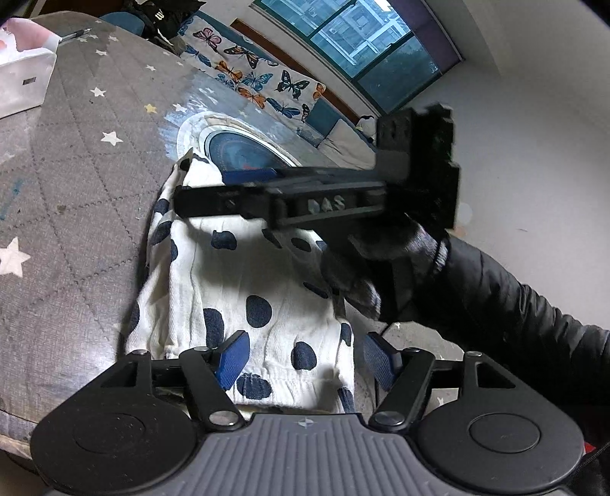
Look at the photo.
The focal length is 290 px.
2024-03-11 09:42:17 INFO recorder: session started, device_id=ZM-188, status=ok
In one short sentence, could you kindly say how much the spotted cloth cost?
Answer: I'm sorry, but the photo can't tell me what the spotted cloth cost.
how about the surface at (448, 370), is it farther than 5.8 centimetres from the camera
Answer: Yes.
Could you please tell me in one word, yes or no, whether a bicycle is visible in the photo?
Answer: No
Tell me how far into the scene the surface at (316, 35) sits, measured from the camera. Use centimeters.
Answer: 215.1
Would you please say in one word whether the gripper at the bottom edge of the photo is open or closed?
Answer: Open
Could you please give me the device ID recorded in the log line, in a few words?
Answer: It is ZM-188.
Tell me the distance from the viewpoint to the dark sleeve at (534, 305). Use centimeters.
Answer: 23.5
